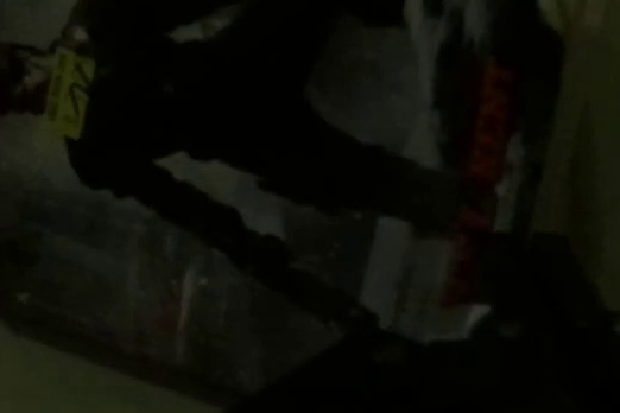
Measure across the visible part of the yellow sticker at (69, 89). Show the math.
Real size ≈ 1.8 cm
Edge pixels: (60, 132), (77, 53)
Size in pixels = sqrt((77 - 60)^2 + (132 - 53)^2) = 81 px
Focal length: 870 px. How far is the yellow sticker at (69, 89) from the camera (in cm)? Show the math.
Distance from the camera = focal length * real size / size in pixels = 870 * 1.8 / 81 = 19.3 cm
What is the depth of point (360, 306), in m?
0.176
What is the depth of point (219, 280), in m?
0.185
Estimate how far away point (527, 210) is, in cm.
16.1
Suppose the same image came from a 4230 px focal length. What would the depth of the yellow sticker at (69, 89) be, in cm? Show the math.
Distance from the camera = focal length * real size / size in pixels = 4230 * 1.8 / 81 = 94.0 cm
